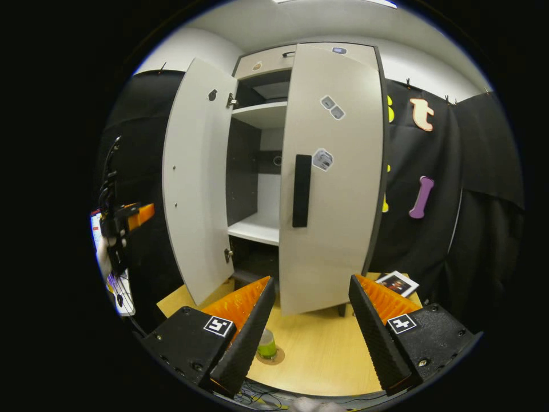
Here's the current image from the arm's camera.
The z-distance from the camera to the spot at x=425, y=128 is 0.643 m.
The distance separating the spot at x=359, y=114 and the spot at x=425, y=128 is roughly 0.852 m.
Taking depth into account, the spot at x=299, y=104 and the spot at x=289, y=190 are 0.234 m apart.
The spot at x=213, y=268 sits 0.537 m from the camera.
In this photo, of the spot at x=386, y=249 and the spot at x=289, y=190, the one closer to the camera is the spot at x=289, y=190.
